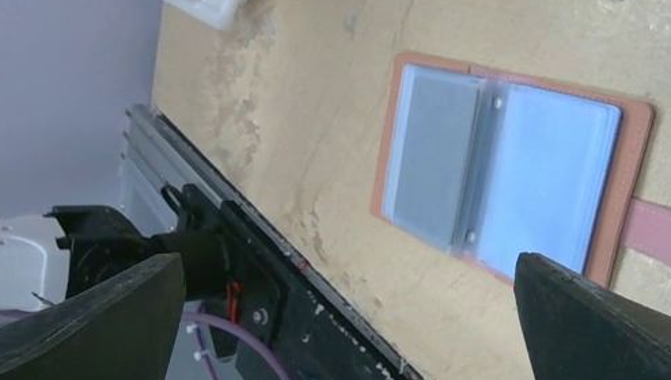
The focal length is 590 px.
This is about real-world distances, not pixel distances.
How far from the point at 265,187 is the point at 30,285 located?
0.617 feet

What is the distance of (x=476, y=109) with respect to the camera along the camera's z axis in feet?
0.996

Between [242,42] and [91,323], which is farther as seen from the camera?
[242,42]

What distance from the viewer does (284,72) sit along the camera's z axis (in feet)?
1.525

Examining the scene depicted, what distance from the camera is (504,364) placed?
1.027ft

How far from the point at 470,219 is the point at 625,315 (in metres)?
0.216

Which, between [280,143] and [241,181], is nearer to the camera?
[280,143]

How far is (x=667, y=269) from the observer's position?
241 millimetres

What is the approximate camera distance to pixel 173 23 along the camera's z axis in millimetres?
638

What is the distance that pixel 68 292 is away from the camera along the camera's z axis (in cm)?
43.3

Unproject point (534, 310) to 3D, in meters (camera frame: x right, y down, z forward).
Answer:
(0.044, 0.027, 0.131)

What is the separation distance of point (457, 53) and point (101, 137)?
548 mm

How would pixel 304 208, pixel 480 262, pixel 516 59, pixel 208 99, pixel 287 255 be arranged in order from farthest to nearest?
pixel 208 99 → pixel 287 255 → pixel 304 208 → pixel 480 262 → pixel 516 59

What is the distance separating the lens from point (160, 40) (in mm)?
663

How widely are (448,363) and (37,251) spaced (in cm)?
29.2

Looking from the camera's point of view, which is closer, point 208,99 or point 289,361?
point 289,361

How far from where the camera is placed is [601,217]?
25.9 cm

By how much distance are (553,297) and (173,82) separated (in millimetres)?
590

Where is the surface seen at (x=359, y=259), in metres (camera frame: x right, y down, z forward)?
(0.016, 0.047, 0.406)

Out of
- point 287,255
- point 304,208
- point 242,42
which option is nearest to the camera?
point 304,208

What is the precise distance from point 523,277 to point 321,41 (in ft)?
1.042

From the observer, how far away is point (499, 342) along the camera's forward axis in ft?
1.034

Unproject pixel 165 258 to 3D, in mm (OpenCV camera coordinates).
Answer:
(-40, 16, 139)
